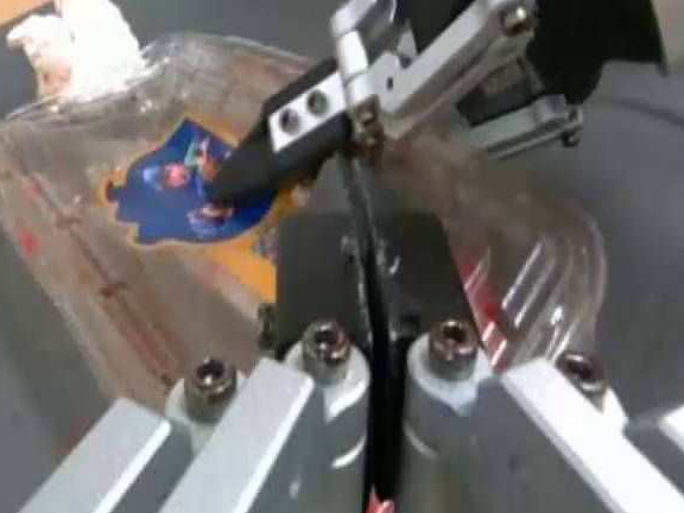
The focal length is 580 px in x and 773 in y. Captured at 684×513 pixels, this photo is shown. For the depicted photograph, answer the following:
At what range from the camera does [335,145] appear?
17.9cm

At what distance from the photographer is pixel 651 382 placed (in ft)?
0.561

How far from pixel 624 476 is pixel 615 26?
0.107 m

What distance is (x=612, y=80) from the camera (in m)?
0.264

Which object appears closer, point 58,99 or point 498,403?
point 498,403

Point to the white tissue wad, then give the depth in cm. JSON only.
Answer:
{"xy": [78, 26], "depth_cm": 25.3}

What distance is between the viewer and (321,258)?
0.381 ft

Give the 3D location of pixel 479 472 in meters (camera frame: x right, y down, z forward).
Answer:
(0.020, 0.024, 0.090)

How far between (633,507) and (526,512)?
0.054 ft

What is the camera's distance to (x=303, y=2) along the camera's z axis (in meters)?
0.333

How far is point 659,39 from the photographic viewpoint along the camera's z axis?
5.48 inches

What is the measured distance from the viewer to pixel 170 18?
1.078 ft

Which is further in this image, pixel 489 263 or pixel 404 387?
pixel 489 263

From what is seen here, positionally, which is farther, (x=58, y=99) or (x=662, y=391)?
(x=58, y=99)

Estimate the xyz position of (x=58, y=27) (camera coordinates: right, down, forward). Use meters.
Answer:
(-0.133, -0.080, 0.253)

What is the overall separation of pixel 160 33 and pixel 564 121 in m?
0.232

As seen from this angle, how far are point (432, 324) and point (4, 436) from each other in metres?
0.137

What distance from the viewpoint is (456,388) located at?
0.092 m
